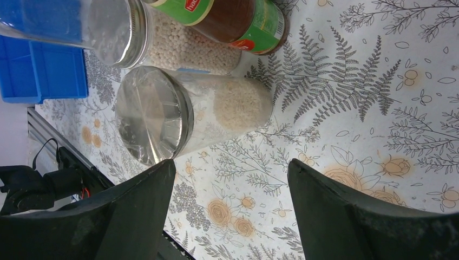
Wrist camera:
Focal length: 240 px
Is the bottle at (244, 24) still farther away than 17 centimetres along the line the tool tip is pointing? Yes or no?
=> no
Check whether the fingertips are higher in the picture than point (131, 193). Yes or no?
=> yes
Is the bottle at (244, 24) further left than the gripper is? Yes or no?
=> no
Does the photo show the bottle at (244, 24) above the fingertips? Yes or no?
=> yes
